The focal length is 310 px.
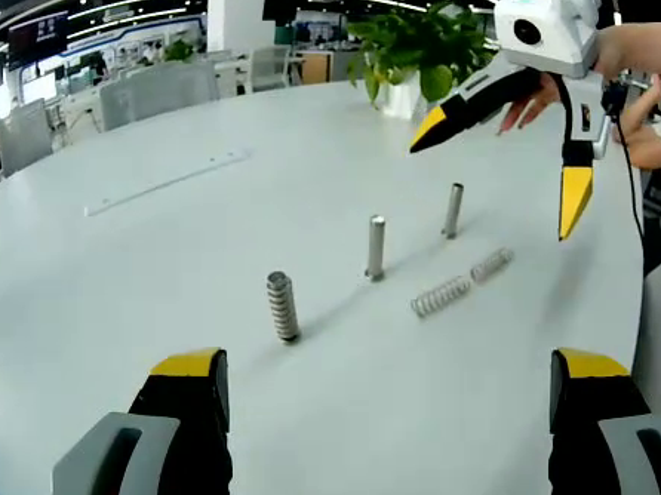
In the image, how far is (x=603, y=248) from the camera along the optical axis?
0.884 ft

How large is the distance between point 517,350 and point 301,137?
518mm

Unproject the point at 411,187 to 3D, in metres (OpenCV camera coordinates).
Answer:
(0.106, -0.079, 0.398)

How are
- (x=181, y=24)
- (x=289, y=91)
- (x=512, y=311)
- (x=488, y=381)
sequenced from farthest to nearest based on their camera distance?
(x=181, y=24)
(x=289, y=91)
(x=512, y=311)
(x=488, y=381)

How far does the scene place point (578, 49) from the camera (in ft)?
0.43

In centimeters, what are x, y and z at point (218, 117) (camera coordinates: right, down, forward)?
(-30.8, -33.1, 74.7)

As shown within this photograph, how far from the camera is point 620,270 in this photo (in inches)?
9.26

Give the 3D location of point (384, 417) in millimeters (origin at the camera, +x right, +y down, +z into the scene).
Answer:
(28, 101, 164)

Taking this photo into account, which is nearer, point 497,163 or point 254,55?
point 497,163

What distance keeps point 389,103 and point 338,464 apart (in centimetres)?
73.8

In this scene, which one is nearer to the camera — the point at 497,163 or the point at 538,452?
the point at 538,452

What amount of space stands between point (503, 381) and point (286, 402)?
13.9 centimetres

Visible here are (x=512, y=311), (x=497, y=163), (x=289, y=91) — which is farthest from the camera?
(x=289, y=91)

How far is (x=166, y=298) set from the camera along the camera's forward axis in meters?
0.24

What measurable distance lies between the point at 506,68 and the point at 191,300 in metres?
0.33

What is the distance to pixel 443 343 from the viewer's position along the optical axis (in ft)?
0.67

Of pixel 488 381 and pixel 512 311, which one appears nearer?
pixel 488 381

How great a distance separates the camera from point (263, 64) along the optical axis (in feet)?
8.95

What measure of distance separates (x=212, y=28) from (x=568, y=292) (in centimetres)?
552.0

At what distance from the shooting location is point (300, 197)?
1.241 ft

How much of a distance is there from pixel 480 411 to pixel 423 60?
629 mm

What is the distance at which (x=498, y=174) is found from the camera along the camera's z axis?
0.43 metres

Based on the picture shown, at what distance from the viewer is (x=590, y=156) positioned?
0.15 m
